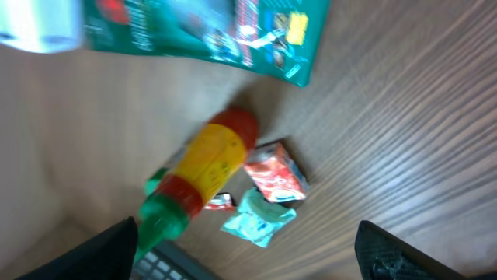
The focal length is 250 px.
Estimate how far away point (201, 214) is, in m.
0.48
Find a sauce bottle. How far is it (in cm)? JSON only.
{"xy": [220, 147], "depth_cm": 23.7}
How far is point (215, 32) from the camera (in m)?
0.23
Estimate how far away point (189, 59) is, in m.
0.29
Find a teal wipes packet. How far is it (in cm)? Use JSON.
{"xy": [256, 35], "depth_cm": 21.3}
